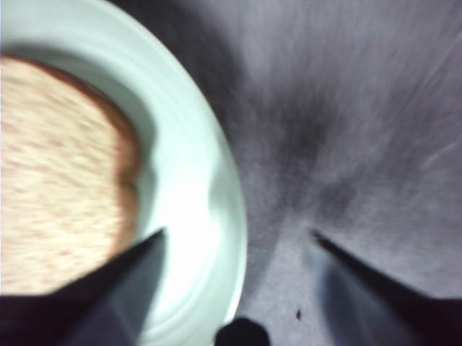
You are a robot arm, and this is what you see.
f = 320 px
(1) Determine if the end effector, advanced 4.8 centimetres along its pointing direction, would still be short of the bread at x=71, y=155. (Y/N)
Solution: N
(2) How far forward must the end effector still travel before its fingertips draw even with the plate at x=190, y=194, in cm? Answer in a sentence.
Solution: The along-axis distance from the fingertips to the plate at x=190, y=194 works out to 3.0 centimetres.
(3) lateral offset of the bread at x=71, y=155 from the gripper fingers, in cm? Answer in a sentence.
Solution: With respect to the gripper tips, the lateral displacement of the bread at x=71, y=155 is 7.6 centimetres to the left.
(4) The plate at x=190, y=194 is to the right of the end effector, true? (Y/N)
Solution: N
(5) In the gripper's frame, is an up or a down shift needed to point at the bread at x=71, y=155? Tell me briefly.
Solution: It's up.
